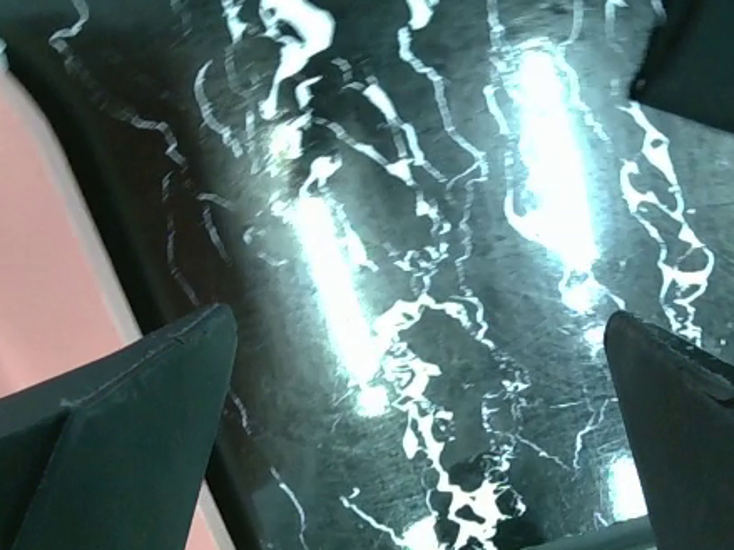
Find the real distance, not the image one, between the spot at pixel (504, 522) and the spot at pixel (475, 266). (Unit: cm) 14.6cm
Find the real distance, not the image one, between the spot at pixel (144, 102) and the spot at pixel (452, 323). (Unit: cm) 16.8cm
Find the real distance, not the image one, between the spot at pixel (330, 385) and the spot at pixel (537, 241). (Unit: cm) 12.1cm
Work out how far the spot at pixel (330, 385) is from the camera's viewpoint. (Unit: cm) 32.3cm
How far does the spot at pixel (475, 266) lie from the point of view of this shot in cm? 30.2cm
is the spot at pixel (144, 102) closer than 60cm to the camera yep
Looking at this photo, what's the depth of the spot at pixel (537, 241) in cm? 29.7cm
In this picture, how far from the camera is the spot at pixel (14, 278) in cm? 27.7cm
